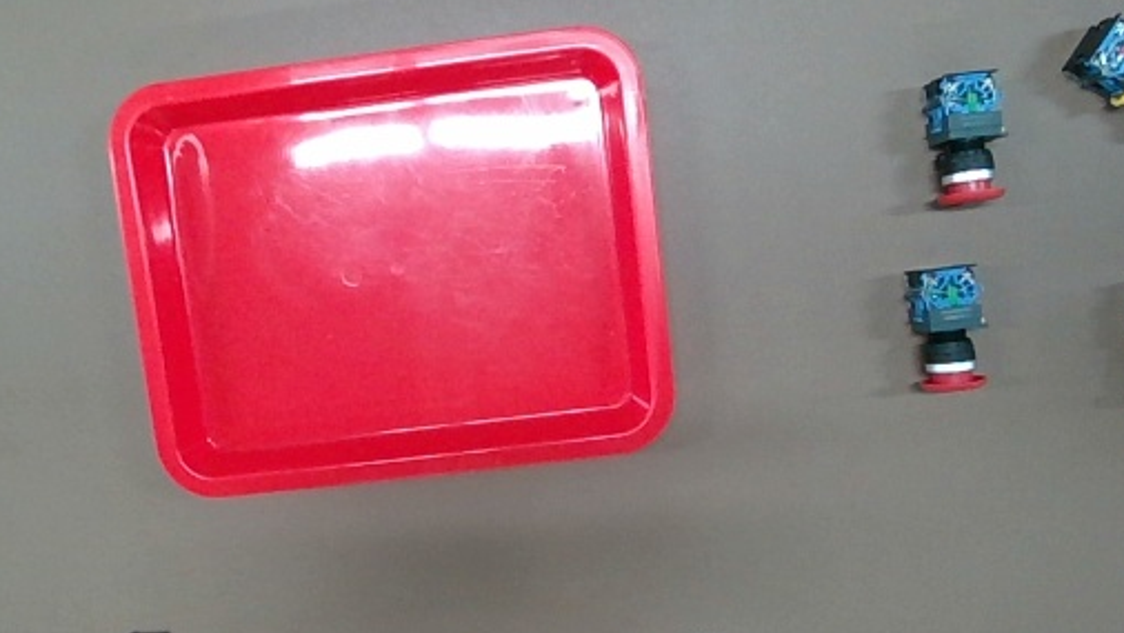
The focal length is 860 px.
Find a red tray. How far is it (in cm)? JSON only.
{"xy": [396, 252], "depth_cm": 56.3}
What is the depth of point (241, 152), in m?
0.560
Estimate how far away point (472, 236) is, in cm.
56.1
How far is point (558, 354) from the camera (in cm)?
56.6
